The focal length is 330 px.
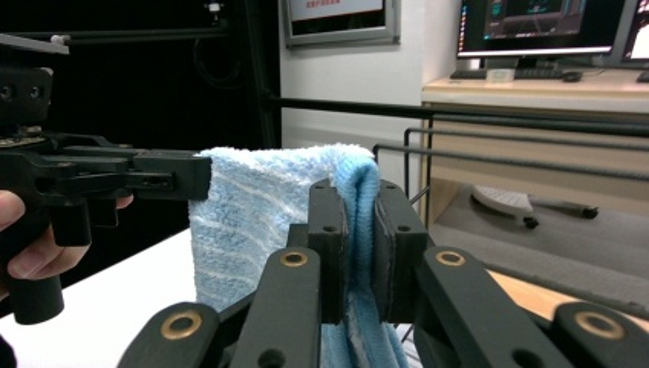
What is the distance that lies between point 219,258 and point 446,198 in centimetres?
188.8

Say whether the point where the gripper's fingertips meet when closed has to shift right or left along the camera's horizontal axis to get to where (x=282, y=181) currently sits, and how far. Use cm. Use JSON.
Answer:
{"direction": "left", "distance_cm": 2.7}

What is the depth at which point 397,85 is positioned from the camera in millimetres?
1465

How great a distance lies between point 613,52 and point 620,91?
408 mm

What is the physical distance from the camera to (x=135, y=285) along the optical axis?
1.706 feet

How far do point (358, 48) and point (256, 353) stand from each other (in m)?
1.601

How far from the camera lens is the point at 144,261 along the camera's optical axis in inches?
22.77

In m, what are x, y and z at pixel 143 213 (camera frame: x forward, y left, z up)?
(1.486, 0.811, -0.136)

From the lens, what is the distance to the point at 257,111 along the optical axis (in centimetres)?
162.7

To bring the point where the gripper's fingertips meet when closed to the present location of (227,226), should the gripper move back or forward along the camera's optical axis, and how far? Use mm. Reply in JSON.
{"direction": "forward", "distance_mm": 59}

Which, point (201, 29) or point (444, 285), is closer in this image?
point (444, 285)

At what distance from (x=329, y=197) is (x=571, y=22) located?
1777mm

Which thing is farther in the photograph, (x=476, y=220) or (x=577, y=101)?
(x=476, y=220)

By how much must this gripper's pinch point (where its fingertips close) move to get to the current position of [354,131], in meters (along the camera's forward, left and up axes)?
(1.494, -0.138, 0.259)

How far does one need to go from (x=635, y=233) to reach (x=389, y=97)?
136.3 centimetres

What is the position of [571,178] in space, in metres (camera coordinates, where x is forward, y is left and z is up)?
(1.240, -0.931, 0.019)

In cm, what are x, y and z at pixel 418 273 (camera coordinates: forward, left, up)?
(7.4, -2.1, -2.0)

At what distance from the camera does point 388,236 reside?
7.9cm

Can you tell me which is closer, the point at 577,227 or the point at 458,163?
the point at 458,163

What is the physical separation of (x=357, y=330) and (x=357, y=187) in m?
0.039

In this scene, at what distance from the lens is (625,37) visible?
1.286 metres

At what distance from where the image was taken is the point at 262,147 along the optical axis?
5.580 ft

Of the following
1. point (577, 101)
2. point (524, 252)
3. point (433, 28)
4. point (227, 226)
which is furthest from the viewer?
point (524, 252)

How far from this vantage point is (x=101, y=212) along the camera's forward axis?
0.213 m

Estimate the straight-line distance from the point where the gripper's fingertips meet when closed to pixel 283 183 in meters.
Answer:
0.042

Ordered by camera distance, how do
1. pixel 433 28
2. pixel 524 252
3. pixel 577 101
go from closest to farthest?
pixel 577 101
pixel 433 28
pixel 524 252

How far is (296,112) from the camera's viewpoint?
1.767m
